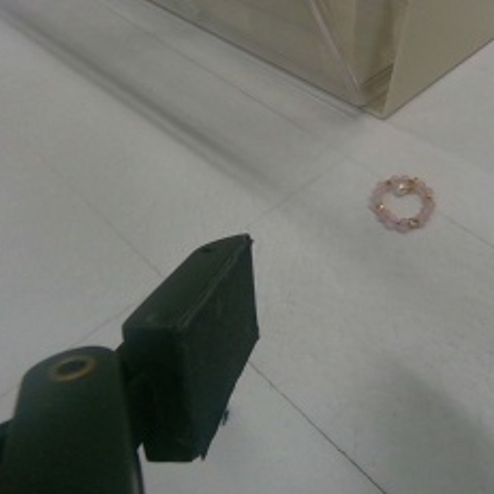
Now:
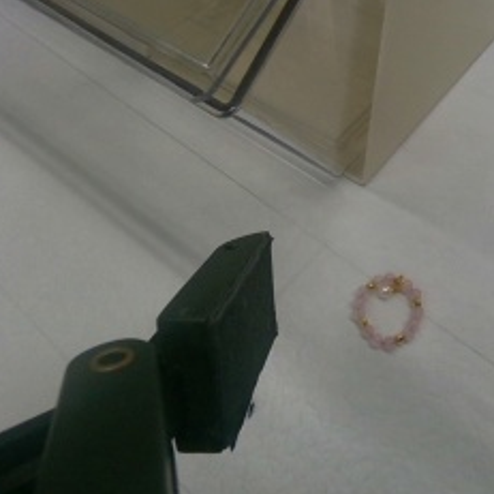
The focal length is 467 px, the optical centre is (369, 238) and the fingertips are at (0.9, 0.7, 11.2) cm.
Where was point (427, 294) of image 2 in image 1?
[438, 194]
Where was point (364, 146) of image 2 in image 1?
[385, 91]
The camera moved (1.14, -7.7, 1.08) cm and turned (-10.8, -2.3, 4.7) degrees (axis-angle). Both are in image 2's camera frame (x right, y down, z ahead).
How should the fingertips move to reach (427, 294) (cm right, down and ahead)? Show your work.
Same point in image 1: (438, 194)
Lens distortion: small
Without the rotation = (438, 194) rotated by (10.8, 2.3, -4.7) degrees = (453, 95)
Shift in y = 95 - 294 = -199 px
Pixels from centre = 95 - 238 = -143 px
Depth = (focal length * move down - pixels from centre * move ahead) / shift = (467 * (-7.7) - (-143) * 1.08) / (-199) = (-3595.9 - (-154.44)) / (-199) = -3441.46 / (-199) = 17.3 cm
Right of the camera = (x - centre x) * depth / focal length = (427 - 369) * 17.3 / 467 = 2.1 cm
Down from the camera = (y - centre y) * depth / focal length = (294 - 238) * 17.3 / 467 = 2.1 cm
From the fingertips = (right, down, depth) - fingertips = (2.1, 2.1, 17.3) - (0.9, 0.7, 11.2) = (1.2, 1.4, 6.1) cm
If I closed now, would that point be between the fingertips? no
